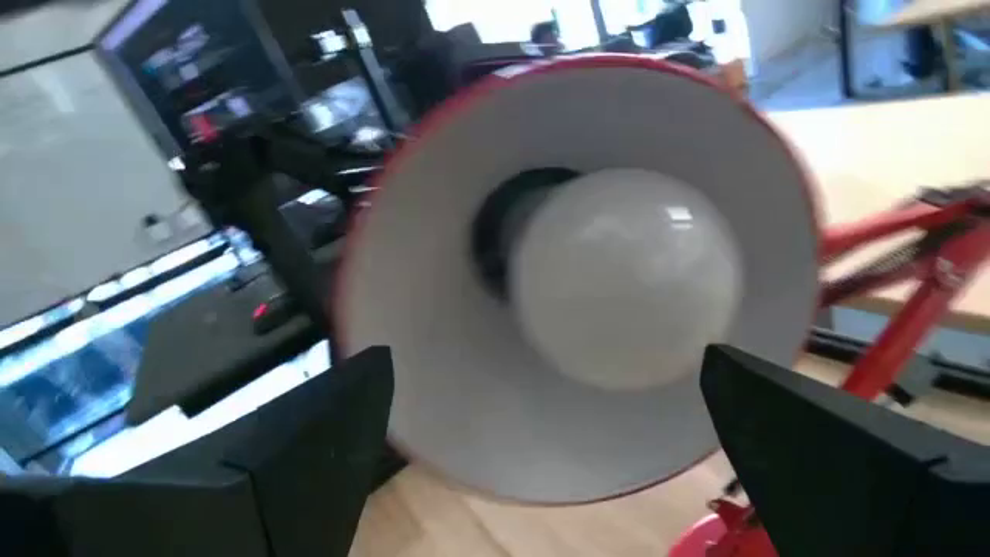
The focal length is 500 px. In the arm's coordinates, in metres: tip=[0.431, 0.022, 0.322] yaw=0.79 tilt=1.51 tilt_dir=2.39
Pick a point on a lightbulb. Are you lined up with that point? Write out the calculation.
Lightbulb: pixel (628, 294)
Where the gripper would land if lowered straight down: below the picture
Error right in the picture ~ 0.022 m
Error up in the picture ~ 0.026 m
Picture right, in the arm's axes = (cos(yaw), sin(yaw)) = (cos(0.79), sin(0.79)) = (0.704, 0.710)
Picture up, in the arm's axes = (-sin(yaw), cos(yaw)) = (-0.710, 0.704)
Move = error right * picture right + error up * picture up = 0.022 * (0.704, 0.710) + 0.026 * (-0.710, 0.704) = (-0.003, 0.034) m
Goal = tip + move = (0.431, 0.022) + (-0.003, 0.034) = (0.428, 0.056) m
Length of the move = sqrt((-0.003)**2 + 0.034**2) = 0.034 m
Lined up (within 0.02 m)? 0.034 >= 0.02, so no
